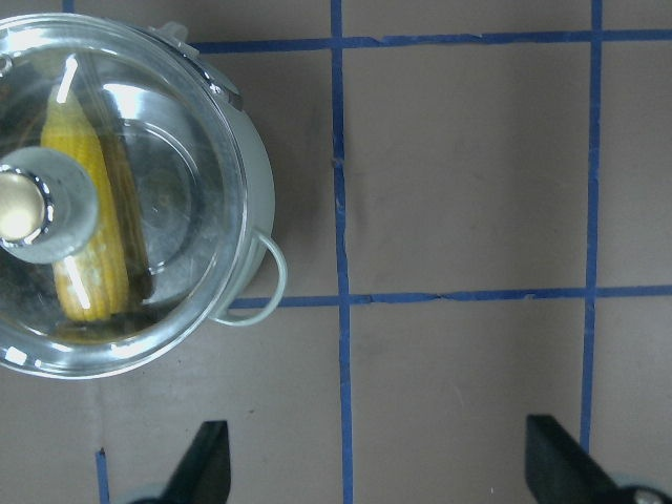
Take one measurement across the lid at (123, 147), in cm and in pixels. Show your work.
Real size ~ 22.8 cm
Edge pixels: (123, 25), (123, 369)
Apparent size = 369 - 25 = 344 px
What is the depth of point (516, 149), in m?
0.45
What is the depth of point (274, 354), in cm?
47.3
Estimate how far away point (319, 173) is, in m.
0.45
